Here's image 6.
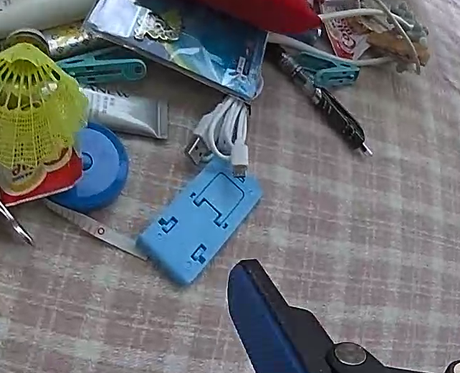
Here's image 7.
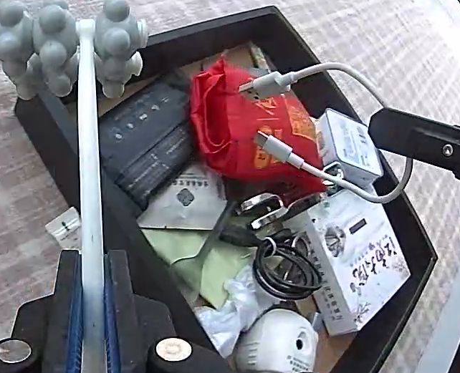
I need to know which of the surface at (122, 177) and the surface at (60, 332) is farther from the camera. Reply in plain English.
The more distant is the surface at (122, 177).
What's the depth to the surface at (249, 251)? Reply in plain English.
About 0.344 meters from the camera.
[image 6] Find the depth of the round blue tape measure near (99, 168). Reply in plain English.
Somewhere near 0.206 meters.
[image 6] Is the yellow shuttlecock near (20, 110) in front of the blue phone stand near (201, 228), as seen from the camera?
yes
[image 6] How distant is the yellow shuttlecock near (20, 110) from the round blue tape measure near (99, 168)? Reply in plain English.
Close to 0.049 meters.
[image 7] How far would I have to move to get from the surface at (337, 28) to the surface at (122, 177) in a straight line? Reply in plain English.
Looks like 0.490 meters.
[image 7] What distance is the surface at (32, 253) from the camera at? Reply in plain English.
It's 0.253 meters away.
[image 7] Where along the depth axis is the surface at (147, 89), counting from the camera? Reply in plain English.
Looks like 0.336 meters.
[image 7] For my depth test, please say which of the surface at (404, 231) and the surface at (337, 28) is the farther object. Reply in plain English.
That's the surface at (337, 28).
